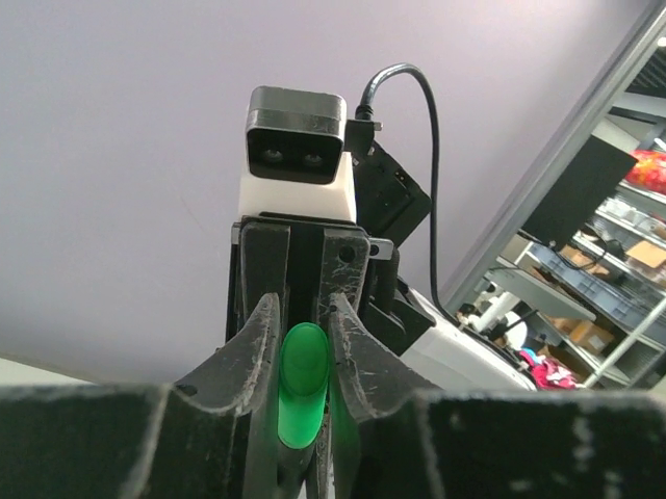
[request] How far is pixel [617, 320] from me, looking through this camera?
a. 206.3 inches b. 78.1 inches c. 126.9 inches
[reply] c
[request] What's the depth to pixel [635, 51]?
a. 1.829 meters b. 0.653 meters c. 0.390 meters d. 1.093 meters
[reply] b
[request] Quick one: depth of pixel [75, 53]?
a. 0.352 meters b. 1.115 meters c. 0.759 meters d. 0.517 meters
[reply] d
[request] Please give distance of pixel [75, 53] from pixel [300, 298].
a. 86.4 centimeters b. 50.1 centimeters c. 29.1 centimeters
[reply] b
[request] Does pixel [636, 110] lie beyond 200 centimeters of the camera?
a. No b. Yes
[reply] b
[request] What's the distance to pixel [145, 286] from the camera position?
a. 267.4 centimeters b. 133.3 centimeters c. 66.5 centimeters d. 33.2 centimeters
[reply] c
